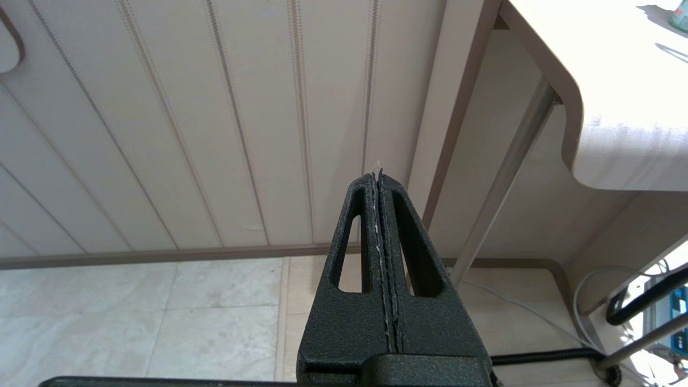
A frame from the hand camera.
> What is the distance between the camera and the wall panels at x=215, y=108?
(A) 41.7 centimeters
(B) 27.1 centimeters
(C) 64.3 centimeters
C
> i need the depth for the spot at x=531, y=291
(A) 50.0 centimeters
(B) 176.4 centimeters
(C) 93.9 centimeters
C
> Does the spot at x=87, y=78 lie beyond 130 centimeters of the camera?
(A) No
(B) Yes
A
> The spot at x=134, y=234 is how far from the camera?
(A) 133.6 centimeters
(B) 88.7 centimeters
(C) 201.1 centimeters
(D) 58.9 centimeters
B
